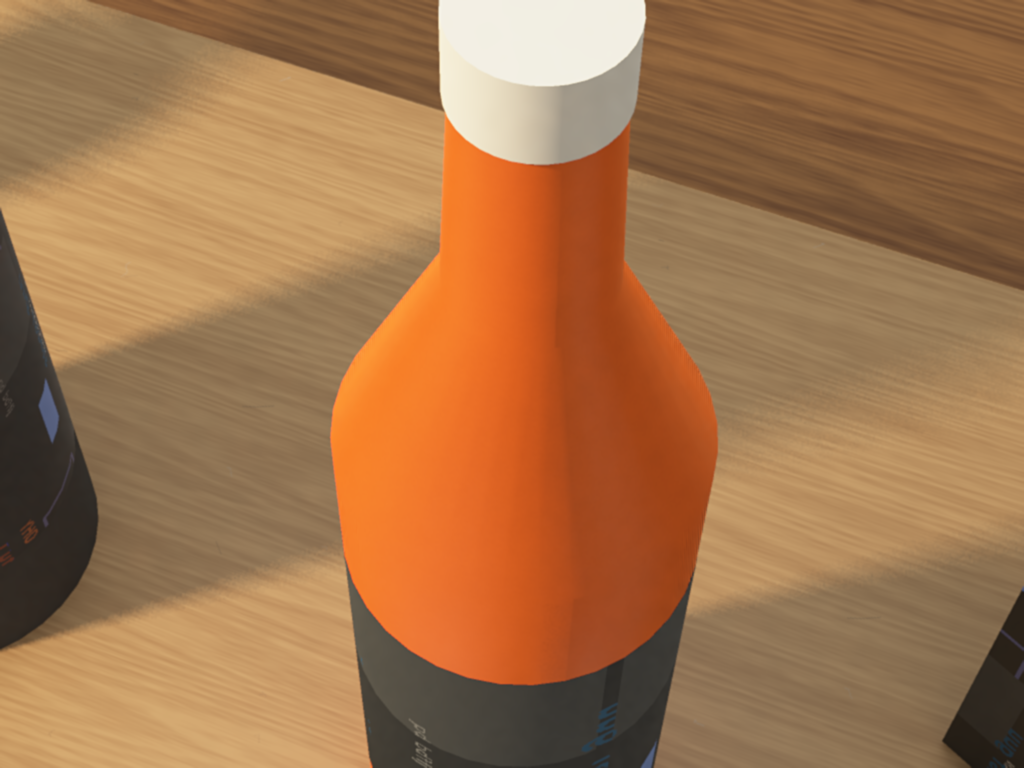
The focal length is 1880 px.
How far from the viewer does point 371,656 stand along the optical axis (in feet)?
1.333

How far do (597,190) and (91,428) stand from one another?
33.2cm

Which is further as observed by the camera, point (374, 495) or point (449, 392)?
point (374, 495)

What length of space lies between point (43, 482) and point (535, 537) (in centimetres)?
21.4

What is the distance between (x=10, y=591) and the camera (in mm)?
524

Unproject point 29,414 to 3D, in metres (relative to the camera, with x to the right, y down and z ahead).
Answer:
(-0.125, 0.008, 0.487)

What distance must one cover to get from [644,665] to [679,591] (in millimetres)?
21

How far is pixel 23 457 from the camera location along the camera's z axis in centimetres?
49.2

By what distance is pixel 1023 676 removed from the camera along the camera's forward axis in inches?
18.77

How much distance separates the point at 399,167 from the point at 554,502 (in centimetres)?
32.8

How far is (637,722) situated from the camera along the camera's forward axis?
421 millimetres

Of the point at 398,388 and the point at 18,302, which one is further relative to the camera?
the point at 18,302

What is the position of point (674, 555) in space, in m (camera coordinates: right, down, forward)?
(0.031, 0.033, 0.359)

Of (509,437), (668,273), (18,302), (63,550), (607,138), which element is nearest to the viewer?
(607,138)

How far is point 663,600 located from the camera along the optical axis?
0.374 meters

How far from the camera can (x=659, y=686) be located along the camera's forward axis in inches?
16.46

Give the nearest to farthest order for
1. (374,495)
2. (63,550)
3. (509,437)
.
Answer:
(509,437)
(374,495)
(63,550)

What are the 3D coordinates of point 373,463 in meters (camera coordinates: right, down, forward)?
(-0.026, 0.015, 0.349)

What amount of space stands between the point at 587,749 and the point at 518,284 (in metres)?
0.147

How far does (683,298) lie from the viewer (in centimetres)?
61.7

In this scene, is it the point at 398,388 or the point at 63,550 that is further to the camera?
the point at 63,550

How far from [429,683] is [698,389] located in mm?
85

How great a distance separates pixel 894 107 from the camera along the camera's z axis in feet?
5.882
